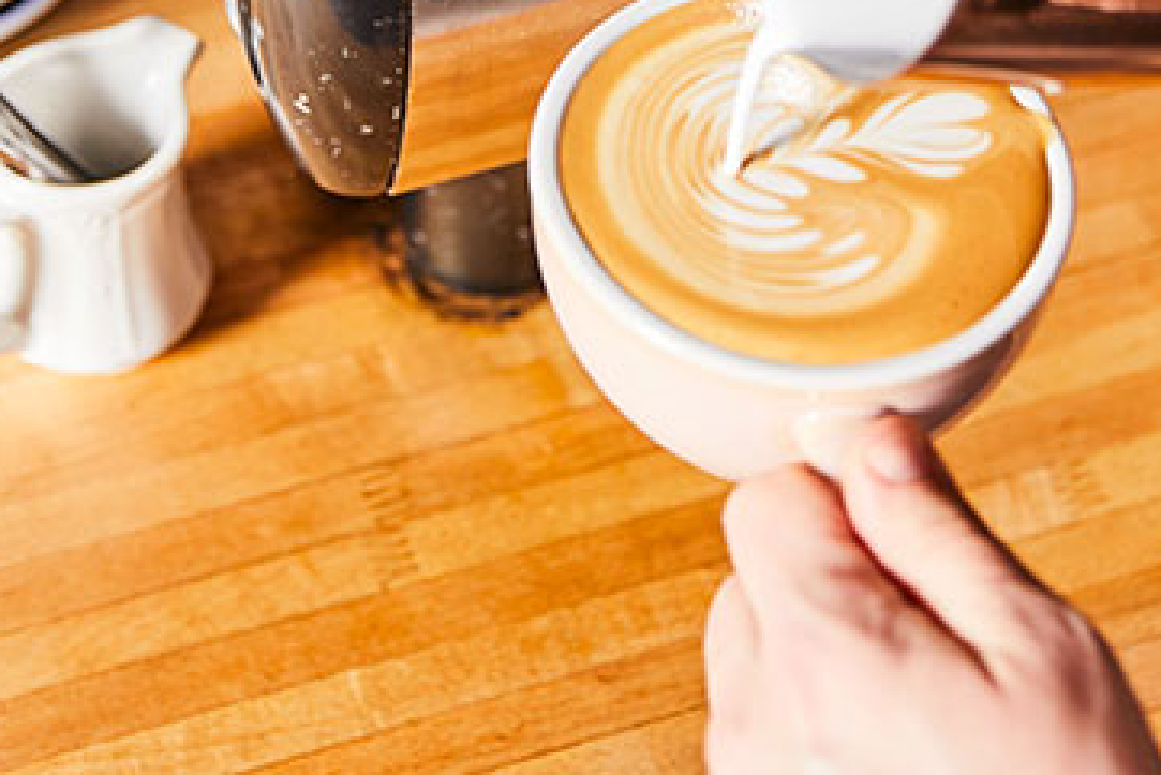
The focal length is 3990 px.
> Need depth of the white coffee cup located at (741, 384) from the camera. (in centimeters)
Approximately 79.1 cm.
